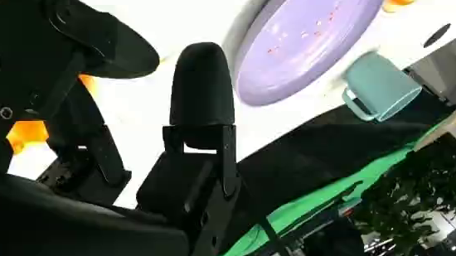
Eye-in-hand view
the mug located at <377, 89> span across (cm) ... 11.6
depth order the mug located at <377, 89> vs the plate located at <311, 26> - farther ... mug
